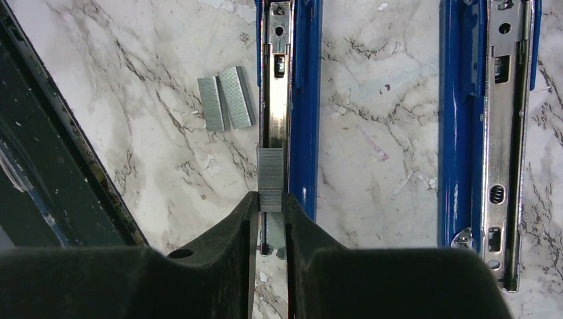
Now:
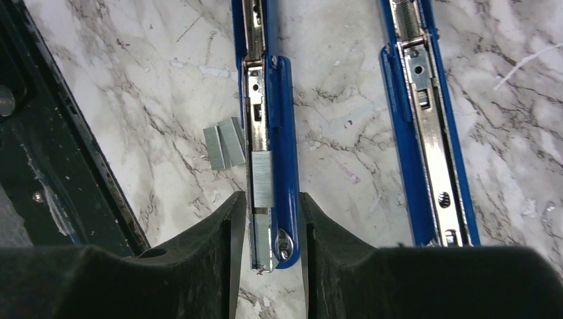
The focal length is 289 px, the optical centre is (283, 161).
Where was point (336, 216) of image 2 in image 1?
[354, 195]
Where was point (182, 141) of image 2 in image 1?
[168, 91]
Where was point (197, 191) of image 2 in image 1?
[187, 154]
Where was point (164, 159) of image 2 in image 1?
[145, 111]
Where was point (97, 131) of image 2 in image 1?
[54, 67]
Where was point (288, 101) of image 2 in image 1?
[316, 52]
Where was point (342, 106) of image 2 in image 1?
[380, 65]
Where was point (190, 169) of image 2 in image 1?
[179, 127]
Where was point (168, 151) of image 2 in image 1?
[150, 102]
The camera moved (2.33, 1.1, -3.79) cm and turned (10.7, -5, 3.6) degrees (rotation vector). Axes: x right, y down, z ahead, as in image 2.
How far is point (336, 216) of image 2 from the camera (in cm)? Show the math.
In image 1: (354, 195)
Lens distortion: small
Corrected for the turn = (354, 195) rotated by (-10.7, 5, -3.6) degrees = (389, 248)
Disparity in x = 389 - 336 = 53 px
Pixels from centre = 389 - 283 = 106 px
Depth = (focal length * move right - pixels from centre * move ahead) / disparity = (289 * 2.33 - 106 * (-3.79)) / 53 = (673.37 - (-401.74)) / 53 = 1075.11 / 53 = 20.3 cm
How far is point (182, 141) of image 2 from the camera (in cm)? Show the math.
In image 1: (168, 91)
Lens distortion: small
Corrected for the turn = (168, 91) rotated by (-10.7, 5, -3.6) degrees = (196, 154)
Disparity in x = 196 - 182 = 14 px
Pixels from centre = 196 - 283 = -87 px
Depth = (focal length * move right - pixels from centre * move ahead) / disparity = (289 * 2.33 - (-87) * (-3.79)) / 14 = (673.37 - 329.73) / 14 = 343.64 / 14 = 24.5 cm
